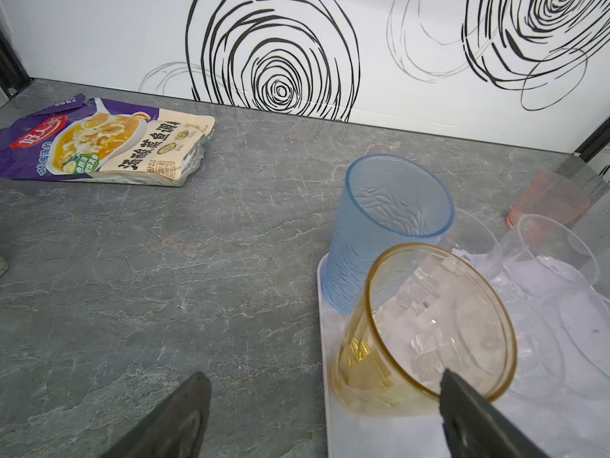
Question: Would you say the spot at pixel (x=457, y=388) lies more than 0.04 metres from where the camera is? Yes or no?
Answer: yes

